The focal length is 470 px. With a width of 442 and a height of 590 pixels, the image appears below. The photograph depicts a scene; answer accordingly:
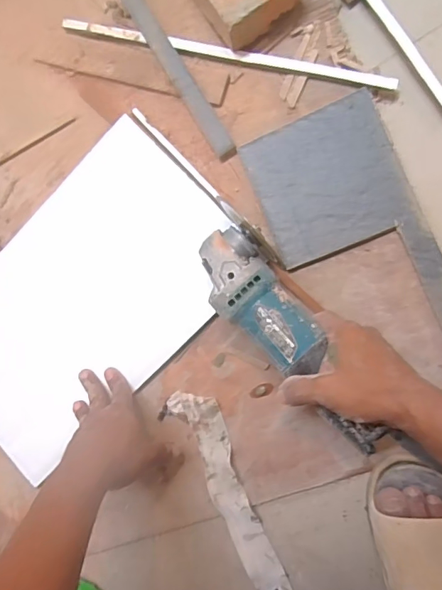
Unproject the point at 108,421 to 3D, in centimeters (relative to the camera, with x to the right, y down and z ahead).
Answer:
(-10.6, 11.9, 44.0)

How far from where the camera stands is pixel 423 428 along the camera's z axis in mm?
344

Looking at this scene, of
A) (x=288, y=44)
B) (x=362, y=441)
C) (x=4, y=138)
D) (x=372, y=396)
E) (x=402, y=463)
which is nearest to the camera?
(x=372, y=396)

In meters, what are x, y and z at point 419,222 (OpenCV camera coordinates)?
(0.205, -0.075, 0.485)

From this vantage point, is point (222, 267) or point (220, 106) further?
point (220, 106)

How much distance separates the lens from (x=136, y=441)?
1.393ft

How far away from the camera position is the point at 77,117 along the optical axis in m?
0.566

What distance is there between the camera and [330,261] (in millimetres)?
511

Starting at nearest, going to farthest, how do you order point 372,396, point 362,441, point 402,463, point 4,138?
1. point 372,396
2. point 362,441
3. point 402,463
4. point 4,138

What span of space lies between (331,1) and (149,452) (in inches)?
20.01

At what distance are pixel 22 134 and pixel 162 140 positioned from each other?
187 mm

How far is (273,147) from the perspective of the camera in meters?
0.512

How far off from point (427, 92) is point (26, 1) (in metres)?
0.484

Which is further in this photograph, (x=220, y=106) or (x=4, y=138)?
(x=4, y=138)

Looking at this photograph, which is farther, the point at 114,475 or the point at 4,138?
the point at 4,138

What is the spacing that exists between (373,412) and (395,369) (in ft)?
0.127

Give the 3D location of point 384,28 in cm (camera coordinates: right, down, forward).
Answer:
(17.5, -28.4, 50.1)

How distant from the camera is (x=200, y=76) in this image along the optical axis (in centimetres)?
52.5

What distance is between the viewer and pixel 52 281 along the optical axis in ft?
1.902

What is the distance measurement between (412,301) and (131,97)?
1.281 feet

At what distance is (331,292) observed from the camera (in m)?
0.507

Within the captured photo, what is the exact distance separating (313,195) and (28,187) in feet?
1.134

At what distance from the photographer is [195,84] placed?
20.66 inches
